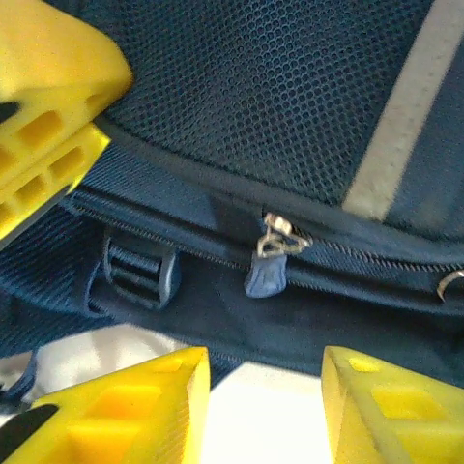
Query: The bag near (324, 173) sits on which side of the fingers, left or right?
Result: right
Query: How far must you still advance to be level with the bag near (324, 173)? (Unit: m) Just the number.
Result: 0.015
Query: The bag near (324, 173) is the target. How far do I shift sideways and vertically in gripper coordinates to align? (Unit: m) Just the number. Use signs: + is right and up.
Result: (0.013, 0.045)
